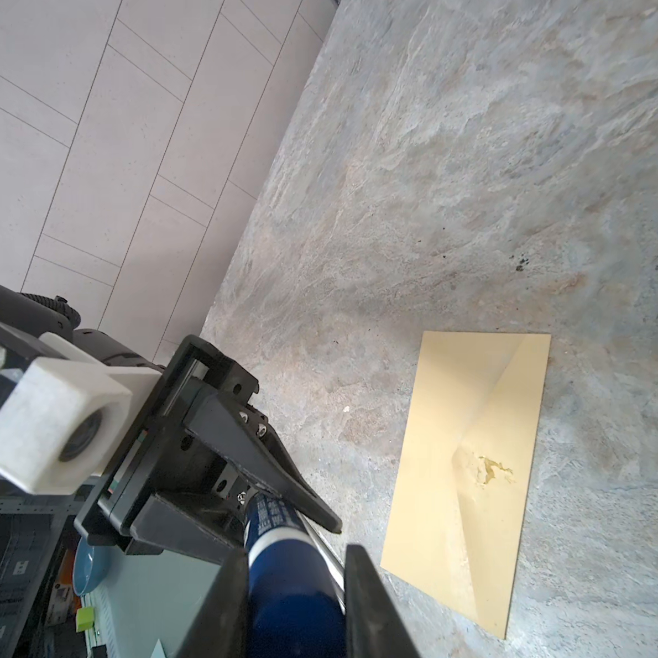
**Does moving the envelope to the image centre require increasing its x-coordinate?
Options: yes | no**
no

**Which of the image's two halves, left or right, should you print if you want the envelope out of the print?
Options: left | right**
left

